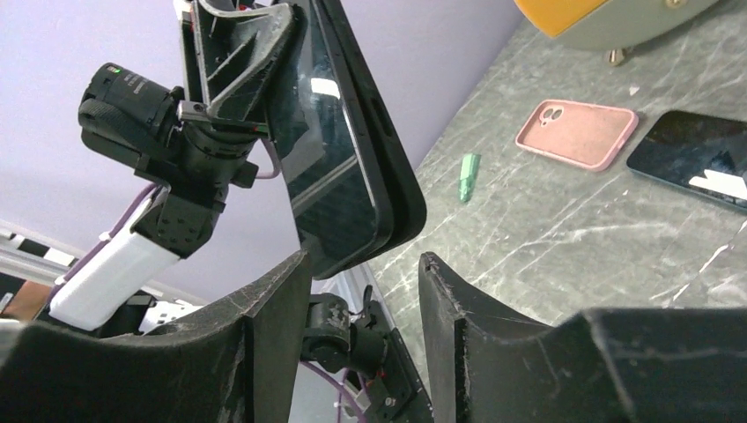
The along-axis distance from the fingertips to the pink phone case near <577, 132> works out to 29.4 cm.
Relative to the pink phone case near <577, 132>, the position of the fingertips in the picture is lower.
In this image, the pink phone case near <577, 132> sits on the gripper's right.
